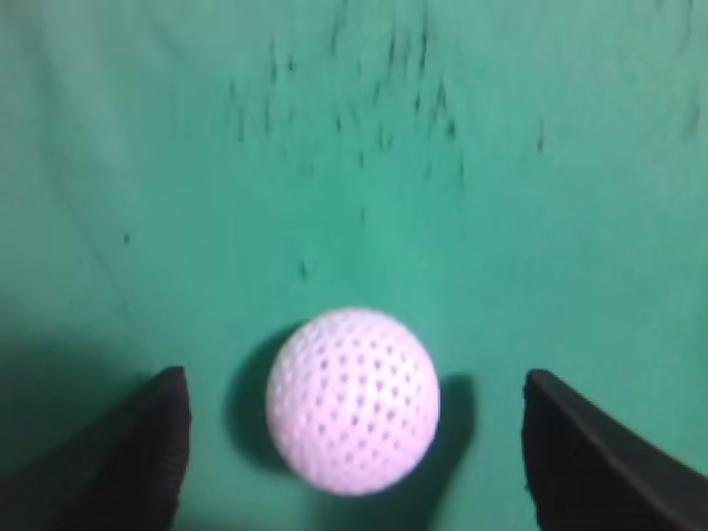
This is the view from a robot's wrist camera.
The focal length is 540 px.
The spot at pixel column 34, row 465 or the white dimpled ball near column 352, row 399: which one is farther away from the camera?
My answer is the white dimpled ball near column 352, row 399.
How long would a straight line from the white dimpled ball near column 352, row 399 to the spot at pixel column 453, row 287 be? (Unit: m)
That's roughly 0.043 metres.
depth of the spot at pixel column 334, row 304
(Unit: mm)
The spot at pixel column 334, row 304 sits about 146 millimetres away.
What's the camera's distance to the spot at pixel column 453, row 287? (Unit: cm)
I'd estimate 14.3 centimetres.
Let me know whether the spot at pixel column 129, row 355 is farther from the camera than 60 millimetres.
Yep.
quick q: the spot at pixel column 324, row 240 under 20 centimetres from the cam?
Yep.
